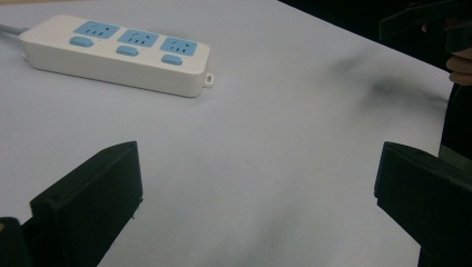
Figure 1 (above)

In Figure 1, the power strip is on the left.
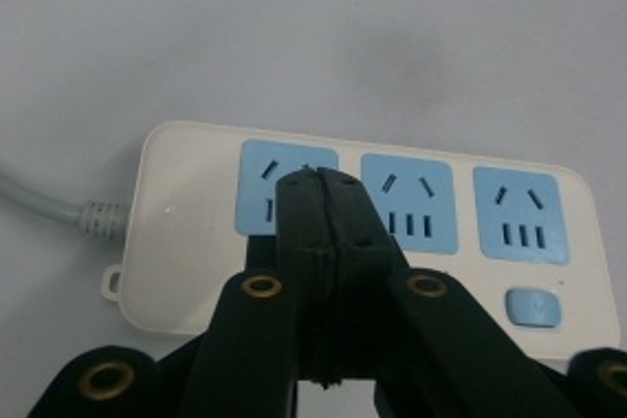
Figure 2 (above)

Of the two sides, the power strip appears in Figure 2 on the right.
